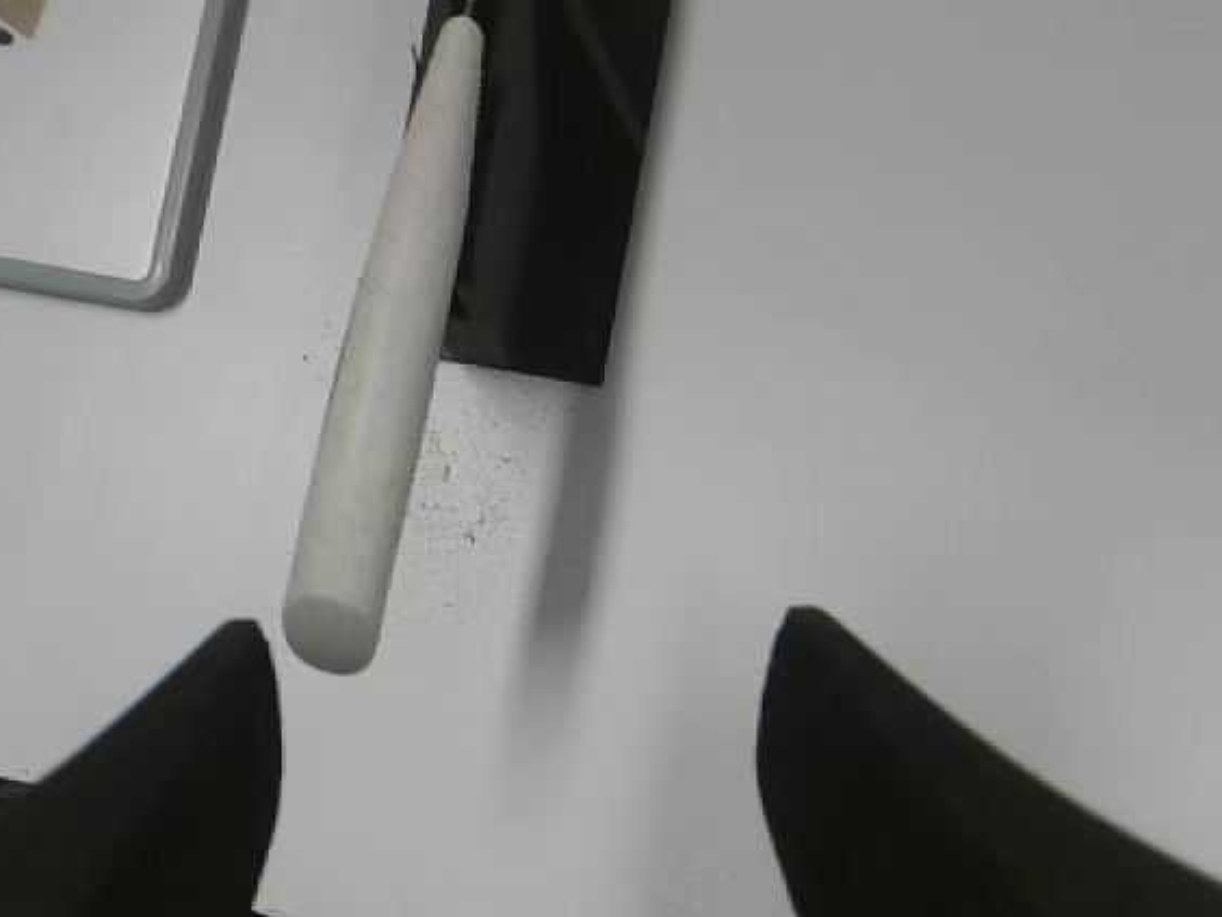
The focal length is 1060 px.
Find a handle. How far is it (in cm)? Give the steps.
Position in the image: (378, 410)
Endpoints: (348, 334), (439, 353)
Size in pixels = √((439 − 348)² + (353 − 334)²) = 93 px
Real size ≈ 1.8 cm
Depth = focal length × real size / size in pixels = 1060 × 1.8 / 93 = 20.5 cm
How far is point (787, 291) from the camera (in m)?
0.346
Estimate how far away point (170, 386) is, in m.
0.356
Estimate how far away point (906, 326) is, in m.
0.343
